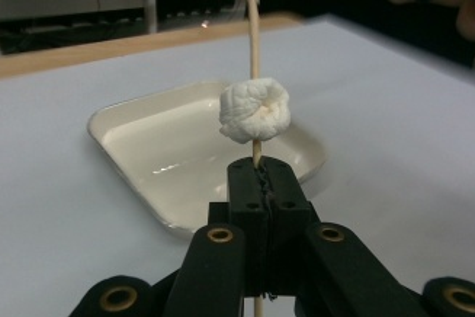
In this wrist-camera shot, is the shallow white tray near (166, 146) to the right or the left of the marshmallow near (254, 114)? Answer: left
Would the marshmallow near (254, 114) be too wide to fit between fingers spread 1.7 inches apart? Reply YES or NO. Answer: NO
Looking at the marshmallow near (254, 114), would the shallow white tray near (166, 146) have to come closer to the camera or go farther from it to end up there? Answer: closer
